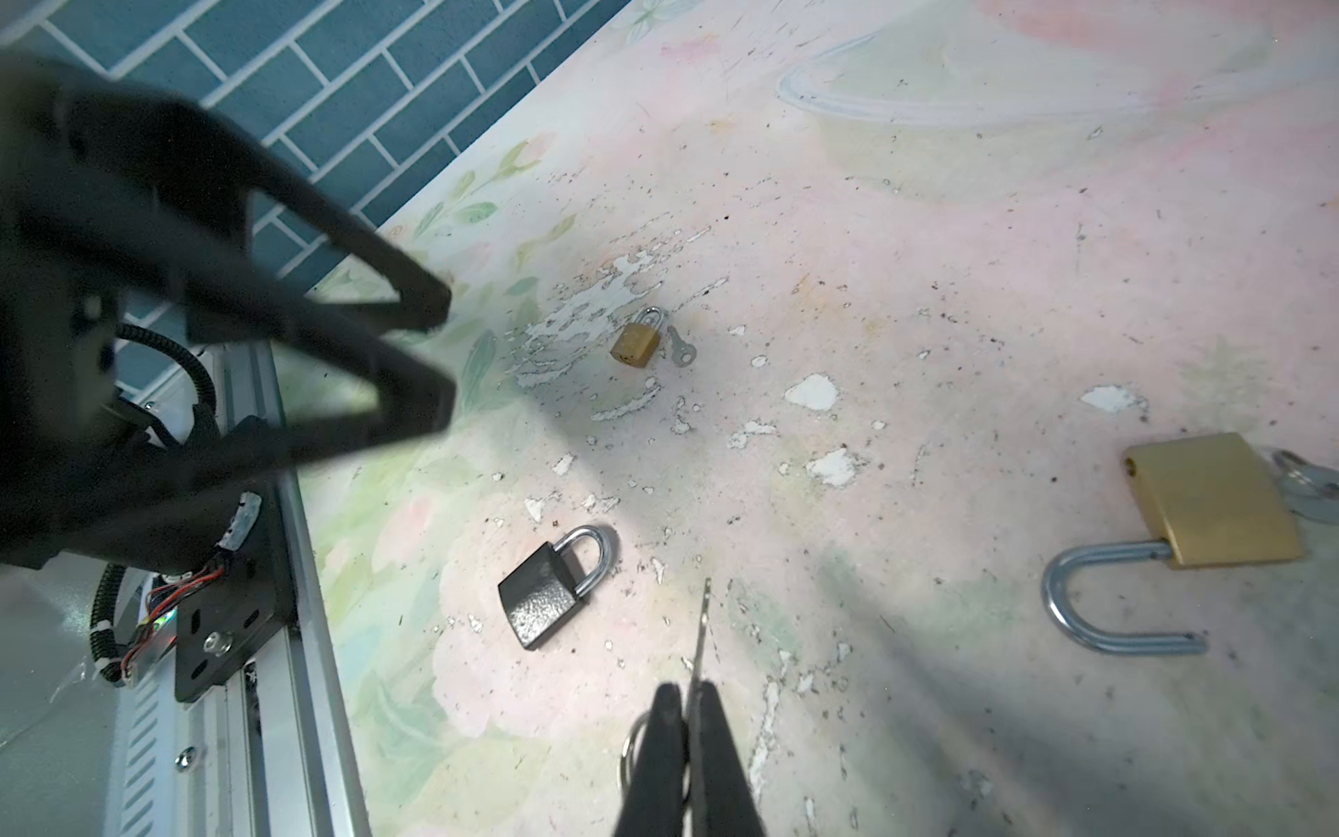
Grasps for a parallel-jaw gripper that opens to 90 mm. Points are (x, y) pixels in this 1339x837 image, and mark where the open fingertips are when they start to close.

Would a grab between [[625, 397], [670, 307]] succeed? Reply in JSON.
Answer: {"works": true}

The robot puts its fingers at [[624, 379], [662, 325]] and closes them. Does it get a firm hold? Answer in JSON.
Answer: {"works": true}

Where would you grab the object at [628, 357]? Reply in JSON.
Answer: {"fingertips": [[603, 400], [668, 301]]}

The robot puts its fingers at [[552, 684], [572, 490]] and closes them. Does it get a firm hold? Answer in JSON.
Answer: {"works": false, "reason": "slips"}

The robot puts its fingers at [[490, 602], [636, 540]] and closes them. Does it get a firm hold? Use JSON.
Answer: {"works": true}

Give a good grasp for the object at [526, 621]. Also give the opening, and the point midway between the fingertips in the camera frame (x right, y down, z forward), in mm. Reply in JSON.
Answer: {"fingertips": [[485, 626], [644, 531]], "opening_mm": 83, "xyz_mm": [-52, 58, 207]}

